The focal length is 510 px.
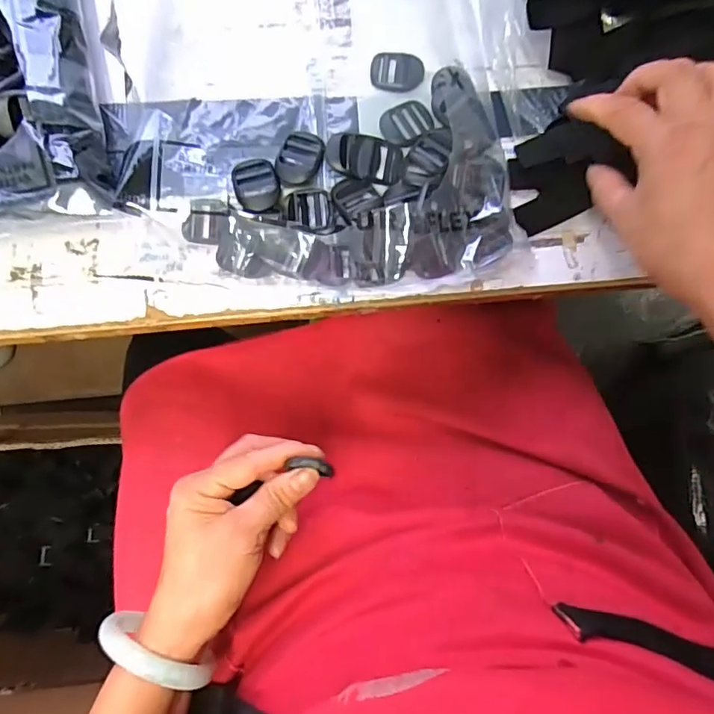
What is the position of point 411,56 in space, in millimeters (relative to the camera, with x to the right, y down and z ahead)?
(41, -228, 389)

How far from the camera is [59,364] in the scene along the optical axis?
94.0 cm

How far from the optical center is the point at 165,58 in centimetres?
37.8

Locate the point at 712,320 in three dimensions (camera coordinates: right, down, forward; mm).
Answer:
(189, -20, 273)

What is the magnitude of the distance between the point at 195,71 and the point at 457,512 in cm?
37.8

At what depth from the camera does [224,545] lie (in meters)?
0.29

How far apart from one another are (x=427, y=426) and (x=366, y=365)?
0.08 meters

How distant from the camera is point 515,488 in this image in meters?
0.40

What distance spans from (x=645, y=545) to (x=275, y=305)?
1.003 feet

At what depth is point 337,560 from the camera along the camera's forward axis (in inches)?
13.94

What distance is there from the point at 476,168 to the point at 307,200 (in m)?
0.12

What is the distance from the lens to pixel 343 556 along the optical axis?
357 millimetres

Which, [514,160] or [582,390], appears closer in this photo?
[514,160]

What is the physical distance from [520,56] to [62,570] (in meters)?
0.99

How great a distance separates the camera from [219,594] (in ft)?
0.94

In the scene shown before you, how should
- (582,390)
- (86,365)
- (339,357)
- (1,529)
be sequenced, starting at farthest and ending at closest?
(86,365)
(1,529)
(339,357)
(582,390)

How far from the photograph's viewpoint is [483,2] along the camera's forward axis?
0.38 meters

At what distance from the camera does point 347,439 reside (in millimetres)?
458

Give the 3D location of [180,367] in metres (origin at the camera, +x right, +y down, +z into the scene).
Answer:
(-0.150, 0.009, 0.434)

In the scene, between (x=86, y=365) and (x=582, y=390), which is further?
(x=86, y=365)

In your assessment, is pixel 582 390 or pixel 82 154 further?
pixel 582 390

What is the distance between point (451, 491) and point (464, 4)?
37.7cm

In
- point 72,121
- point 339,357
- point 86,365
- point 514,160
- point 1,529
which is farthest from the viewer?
point 86,365
